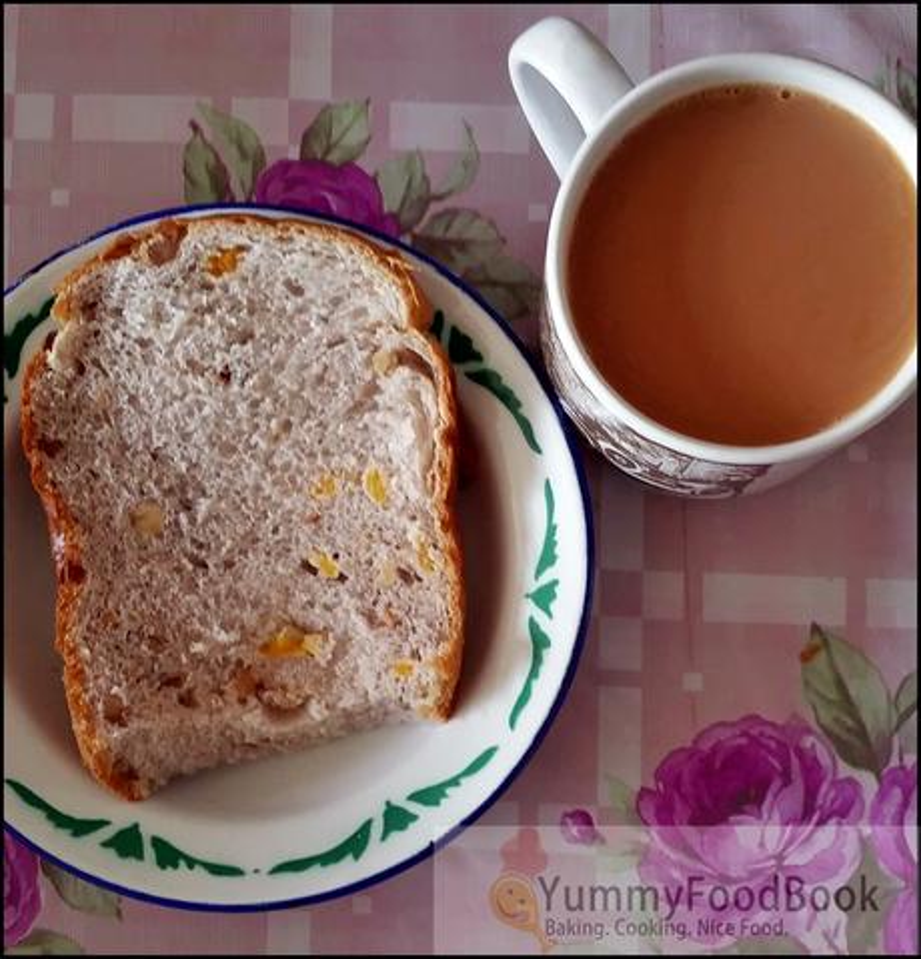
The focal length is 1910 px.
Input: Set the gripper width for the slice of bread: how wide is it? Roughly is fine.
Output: 10cm
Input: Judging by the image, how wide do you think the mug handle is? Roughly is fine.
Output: 3cm
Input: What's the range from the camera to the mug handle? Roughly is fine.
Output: 41cm
